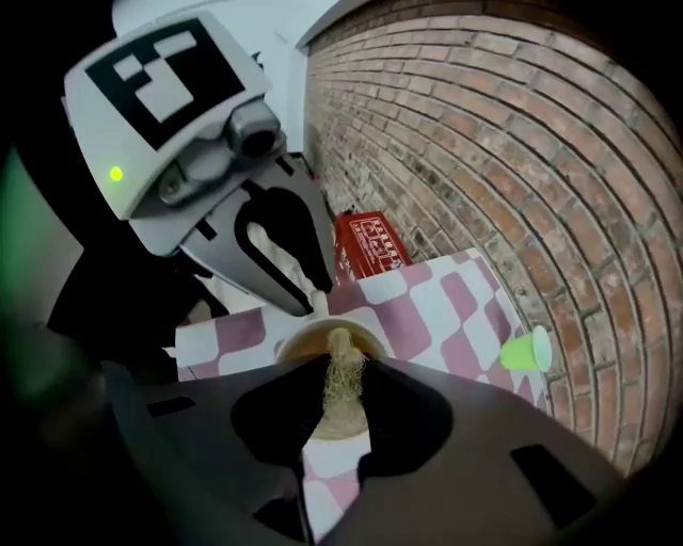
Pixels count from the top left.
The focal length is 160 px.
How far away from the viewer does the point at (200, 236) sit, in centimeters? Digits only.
6.3

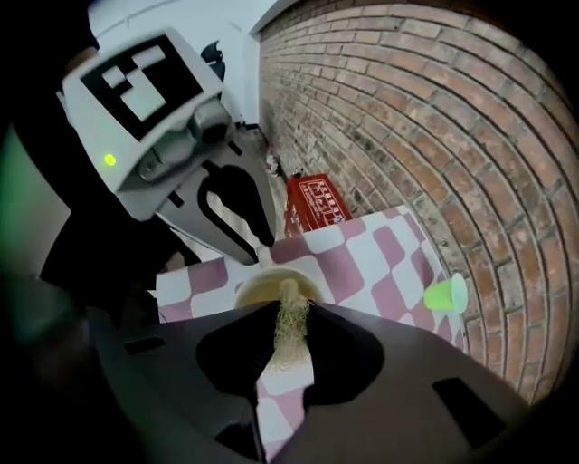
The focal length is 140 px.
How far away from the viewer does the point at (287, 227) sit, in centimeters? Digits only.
94.7

